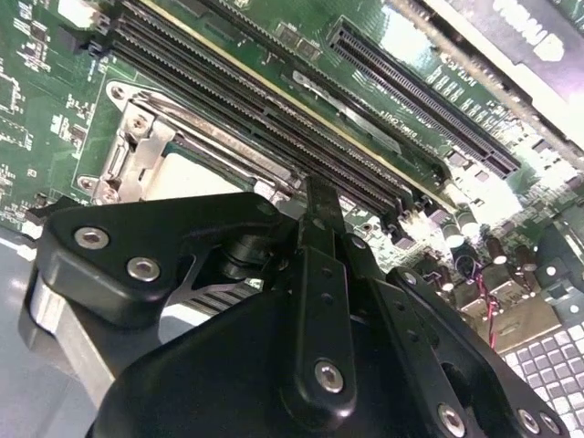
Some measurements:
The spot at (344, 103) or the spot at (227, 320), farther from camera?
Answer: The spot at (344, 103).
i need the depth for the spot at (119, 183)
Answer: I'd say 173 millimeters.
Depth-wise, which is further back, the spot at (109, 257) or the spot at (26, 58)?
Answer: I think the spot at (26, 58).
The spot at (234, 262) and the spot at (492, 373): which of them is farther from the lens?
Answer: Probably the spot at (234, 262).
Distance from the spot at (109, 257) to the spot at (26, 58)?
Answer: Roughly 125 millimeters in a straight line.
